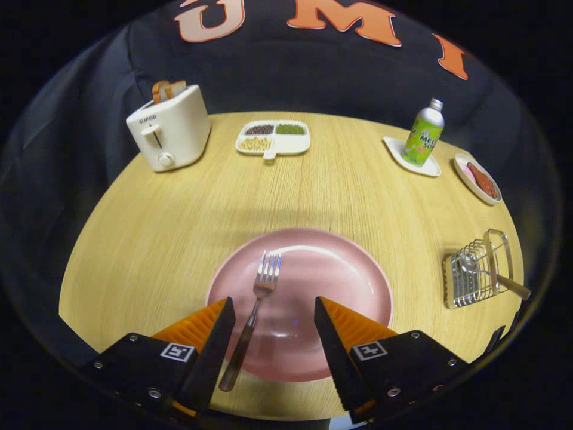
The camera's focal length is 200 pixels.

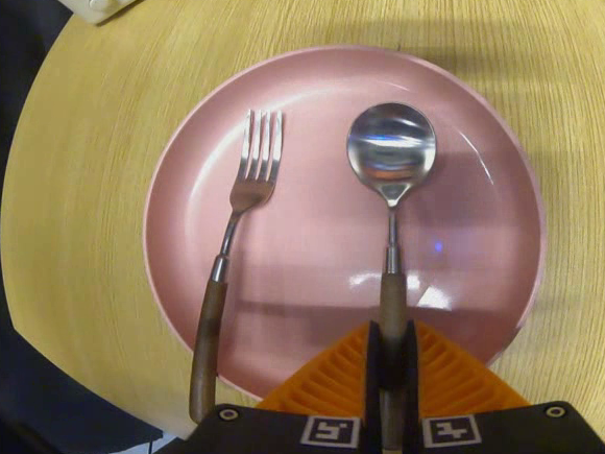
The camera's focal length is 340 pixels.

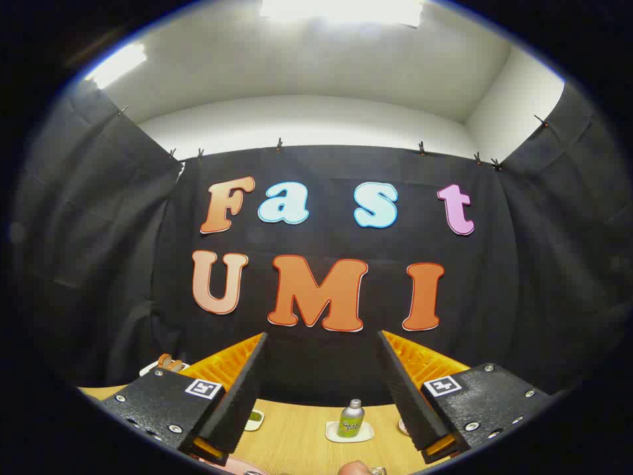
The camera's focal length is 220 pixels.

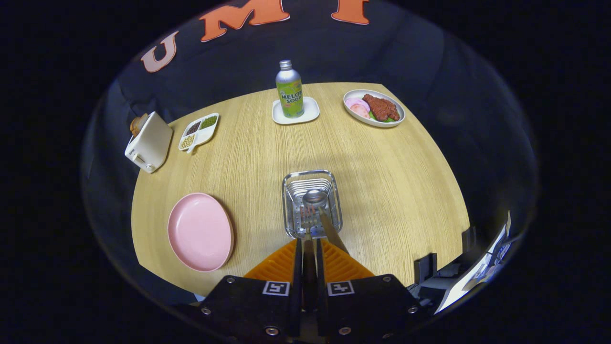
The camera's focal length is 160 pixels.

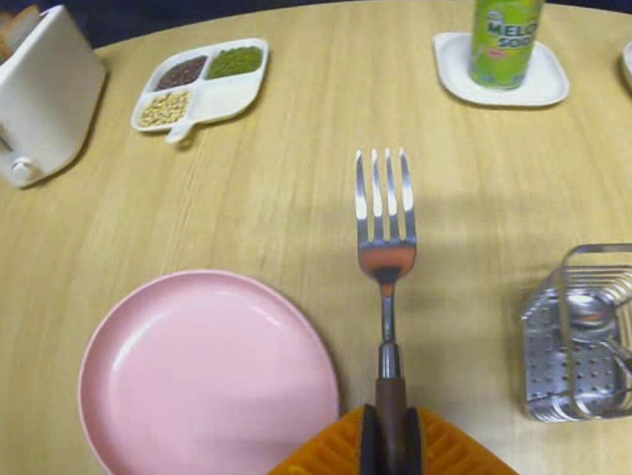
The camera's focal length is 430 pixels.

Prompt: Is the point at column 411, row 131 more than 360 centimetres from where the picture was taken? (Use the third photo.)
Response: No

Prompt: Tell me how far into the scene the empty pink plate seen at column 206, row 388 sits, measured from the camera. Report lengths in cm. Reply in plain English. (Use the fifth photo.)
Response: It's roughly 30.0 centimetres from the lens.

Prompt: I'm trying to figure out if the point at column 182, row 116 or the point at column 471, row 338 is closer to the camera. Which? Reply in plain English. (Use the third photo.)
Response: The point at column 471, row 338, by the look of it.

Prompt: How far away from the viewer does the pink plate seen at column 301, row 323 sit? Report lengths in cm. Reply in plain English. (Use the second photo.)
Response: 18.8 centimetres or so.

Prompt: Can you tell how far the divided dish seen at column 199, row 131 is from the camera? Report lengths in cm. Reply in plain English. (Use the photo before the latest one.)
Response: Roughly 42.8 centimetres.

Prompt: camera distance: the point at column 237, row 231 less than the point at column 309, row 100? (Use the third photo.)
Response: Yes

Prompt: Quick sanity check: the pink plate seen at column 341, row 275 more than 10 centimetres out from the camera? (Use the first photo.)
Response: Yes

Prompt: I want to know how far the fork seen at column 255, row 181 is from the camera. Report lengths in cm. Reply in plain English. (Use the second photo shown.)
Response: The camera is 19.7 centimetres from the fork seen at column 255, row 181.

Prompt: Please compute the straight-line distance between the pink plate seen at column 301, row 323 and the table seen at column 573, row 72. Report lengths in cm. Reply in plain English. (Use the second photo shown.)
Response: Close to 24.8 centimetres.

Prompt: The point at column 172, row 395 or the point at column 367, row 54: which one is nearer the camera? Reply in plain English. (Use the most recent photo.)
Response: The point at column 172, row 395 is the nearer one.

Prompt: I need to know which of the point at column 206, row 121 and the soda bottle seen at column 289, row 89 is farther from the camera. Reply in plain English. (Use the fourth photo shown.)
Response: The more distant is the point at column 206, row 121.

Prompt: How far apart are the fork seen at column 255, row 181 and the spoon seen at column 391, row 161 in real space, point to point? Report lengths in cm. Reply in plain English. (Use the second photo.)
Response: About 8.1 centimetres apart.

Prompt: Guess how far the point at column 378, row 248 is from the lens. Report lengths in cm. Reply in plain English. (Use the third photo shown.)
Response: 80.8 centimetres or so.

